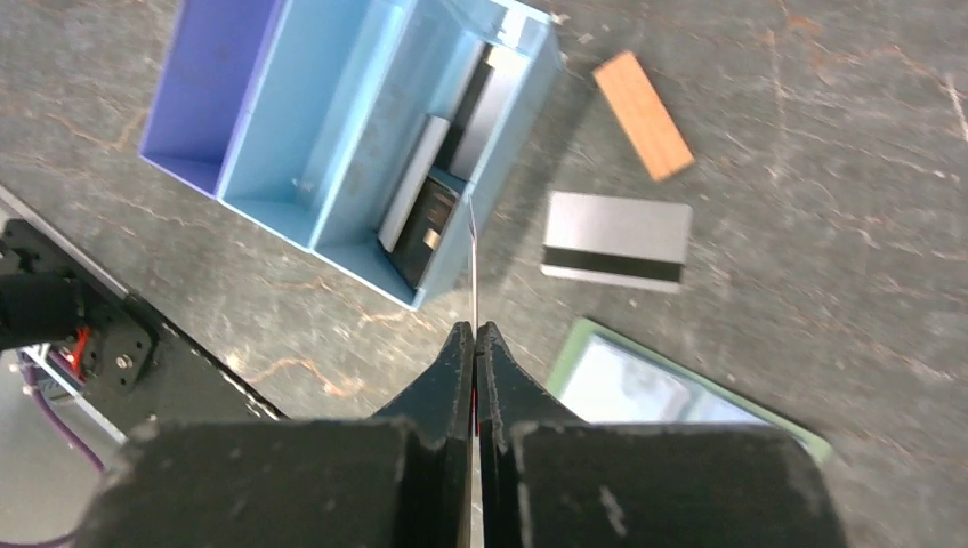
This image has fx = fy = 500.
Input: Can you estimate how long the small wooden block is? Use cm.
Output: Looks like 7.6cm.
